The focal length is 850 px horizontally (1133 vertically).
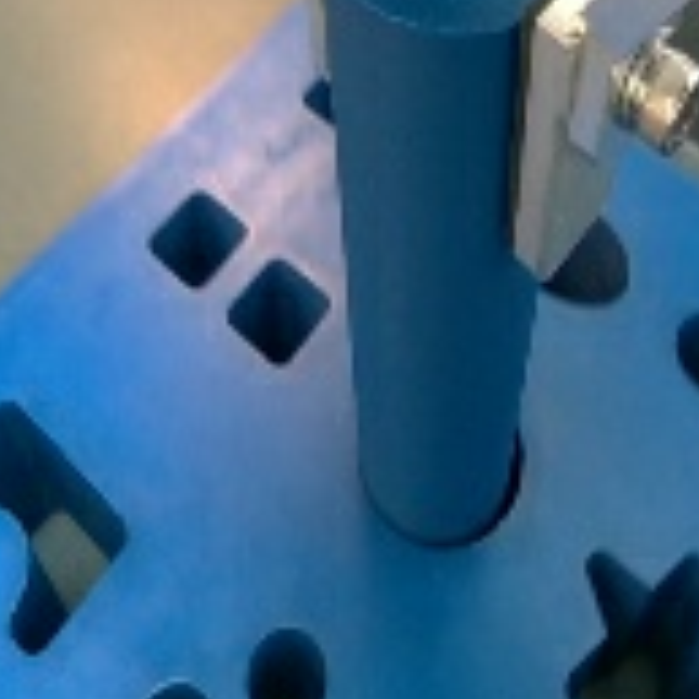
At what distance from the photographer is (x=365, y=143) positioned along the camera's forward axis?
127 millimetres

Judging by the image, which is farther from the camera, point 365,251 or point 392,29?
point 365,251

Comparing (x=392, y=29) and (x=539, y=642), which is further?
(x=539, y=642)

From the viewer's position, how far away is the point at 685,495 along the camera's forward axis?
0.707 ft

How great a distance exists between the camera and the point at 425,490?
183 mm

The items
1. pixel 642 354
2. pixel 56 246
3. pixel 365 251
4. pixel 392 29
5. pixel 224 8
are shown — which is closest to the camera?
pixel 392 29

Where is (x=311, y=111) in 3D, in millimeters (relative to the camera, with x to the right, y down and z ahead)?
(-12, -60, 280)

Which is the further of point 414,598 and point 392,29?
point 414,598

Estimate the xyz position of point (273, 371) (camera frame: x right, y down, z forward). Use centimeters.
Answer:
(-2.1, 0.4, 23.6)

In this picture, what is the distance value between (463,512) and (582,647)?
3.8 cm

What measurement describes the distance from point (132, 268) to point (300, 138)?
2.45 inches

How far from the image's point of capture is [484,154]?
122 mm

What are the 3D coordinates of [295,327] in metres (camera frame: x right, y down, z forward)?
(-0.017, -0.005, 0.266)

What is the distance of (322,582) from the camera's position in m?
0.209

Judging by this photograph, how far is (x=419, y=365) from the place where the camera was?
15.4 cm

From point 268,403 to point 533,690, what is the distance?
88 millimetres

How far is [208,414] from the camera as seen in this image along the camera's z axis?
231mm

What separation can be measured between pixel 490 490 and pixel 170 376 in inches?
3.66

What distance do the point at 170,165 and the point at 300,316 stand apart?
0.056m

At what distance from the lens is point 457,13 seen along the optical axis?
109mm

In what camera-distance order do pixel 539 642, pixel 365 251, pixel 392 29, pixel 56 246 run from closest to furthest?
pixel 392 29 < pixel 365 251 < pixel 539 642 < pixel 56 246

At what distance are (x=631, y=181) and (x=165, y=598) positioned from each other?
16.8 centimetres

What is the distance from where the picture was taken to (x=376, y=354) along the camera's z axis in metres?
0.160
